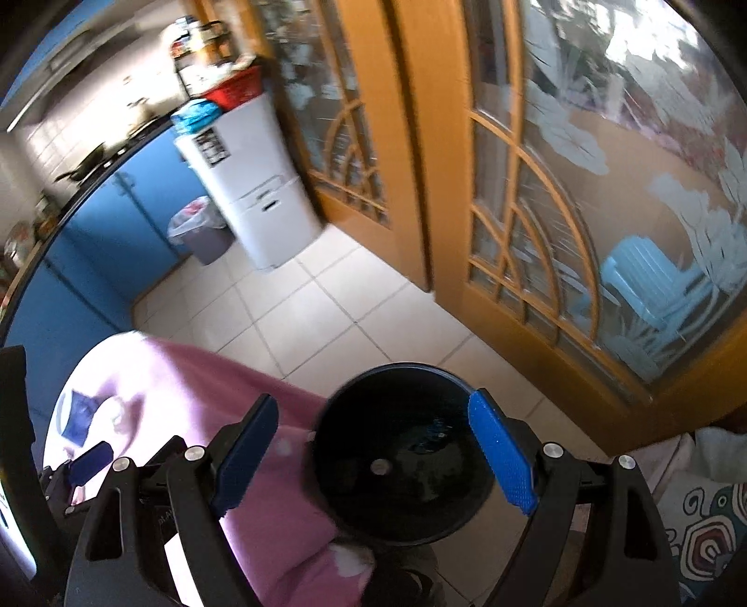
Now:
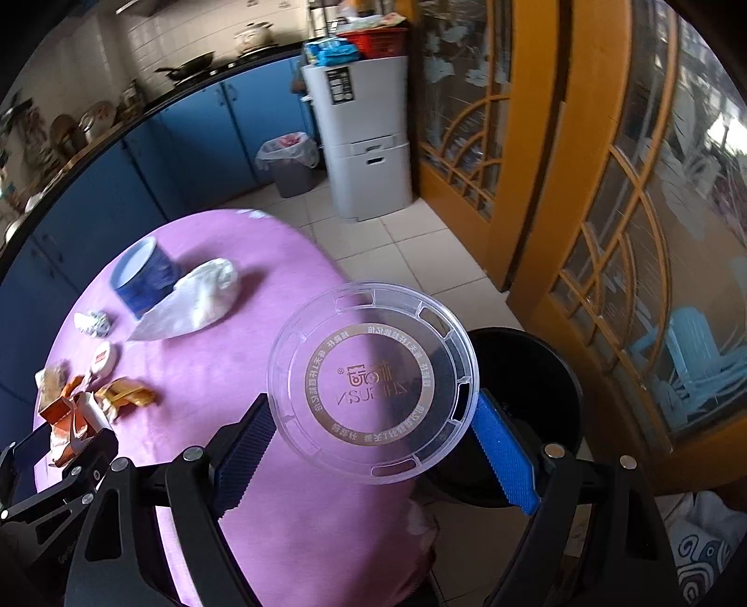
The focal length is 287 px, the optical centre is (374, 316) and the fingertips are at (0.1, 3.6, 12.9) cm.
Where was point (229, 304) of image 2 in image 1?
[129, 431]
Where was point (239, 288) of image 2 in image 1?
[130, 416]
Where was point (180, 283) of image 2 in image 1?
[94, 424]
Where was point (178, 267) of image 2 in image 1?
[95, 402]
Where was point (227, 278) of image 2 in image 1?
[117, 415]
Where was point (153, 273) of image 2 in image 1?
[78, 416]
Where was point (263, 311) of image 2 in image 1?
[150, 429]
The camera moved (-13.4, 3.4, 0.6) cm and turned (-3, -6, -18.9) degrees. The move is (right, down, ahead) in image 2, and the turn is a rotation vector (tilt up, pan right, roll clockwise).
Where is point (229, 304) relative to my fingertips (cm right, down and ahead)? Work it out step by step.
Same point in image 1: (129, 431)
Lens distortion: too large to triangulate
Estimated depth ≈ 21.7 cm
Right of the camera ≈ -12.0 cm
Down from the camera ≈ -0.9 cm
From the fingertips = (right, down, depth) − fingertips = (-12.0, -0.9, 21.7) − (0.1, 3.6, 12.9) = (-12.1, -4.5, 8.8) cm
Is that point where the fingertips would close? no
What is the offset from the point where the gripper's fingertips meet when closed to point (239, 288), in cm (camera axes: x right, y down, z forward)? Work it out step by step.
Same point in image 1: (130, 416)
Lens distortion: too large to triangulate
Estimated depth ≈ 22.5 cm
Right of the camera ≈ -11.6 cm
Down from the camera ≈ -2.4 cm
From the fingertips = (right, down, depth) − fingertips = (-11.6, -2.4, 22.5) − (0.1, 3.6, 12.9) = (-11.7, -6.0, 9.6) cm
Is that point where the fingertips would close? no
